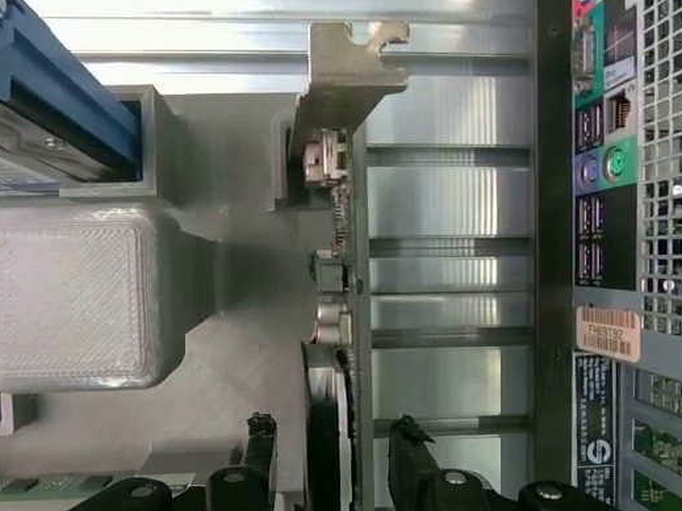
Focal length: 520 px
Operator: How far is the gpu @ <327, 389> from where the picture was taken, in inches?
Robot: 5.7 inches.
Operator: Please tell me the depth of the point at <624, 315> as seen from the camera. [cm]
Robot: 18.6 centimeters.
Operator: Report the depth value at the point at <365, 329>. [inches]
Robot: 8.7 inches.
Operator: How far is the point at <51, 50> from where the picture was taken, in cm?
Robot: 11.1 centimeters.
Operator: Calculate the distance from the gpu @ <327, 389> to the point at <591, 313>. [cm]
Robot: 11.8 centimeters.
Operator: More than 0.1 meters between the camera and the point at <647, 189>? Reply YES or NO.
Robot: YES.
